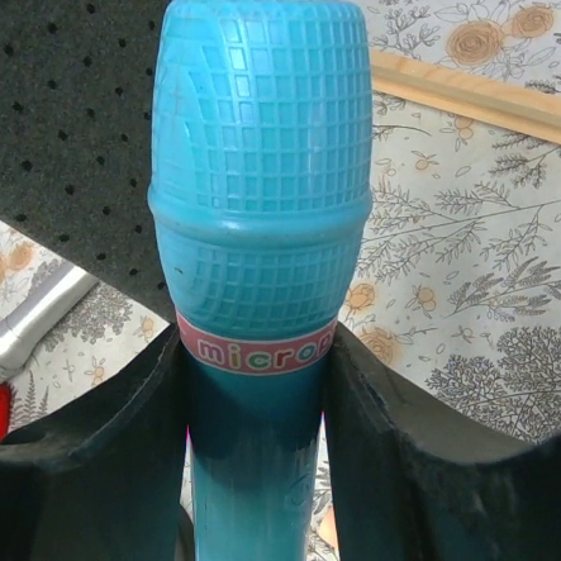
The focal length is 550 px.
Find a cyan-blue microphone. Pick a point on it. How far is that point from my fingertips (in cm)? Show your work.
Where the fingertips would meet: pixel (256, 331), depth ~ 14.9 cm
Cyan-blue microphone: pixel (262, 167), depth ~ 9.2 cm
Forward = object depth - fingertip depth = 9.2 - 14.9 = -5.7 cm
Right of the fingertips ~ 0.1 cm
Down from the fingertips ~ -3.4 cm
Straight-line distance = sqrt(forward**2 + right**2 + down**2) = sqrt((-5.7)**2 + 0.1**2 + (-3.4)**2) = 6.6 cm
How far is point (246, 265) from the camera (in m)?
0.10
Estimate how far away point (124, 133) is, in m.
0.25
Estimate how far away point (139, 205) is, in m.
0.26
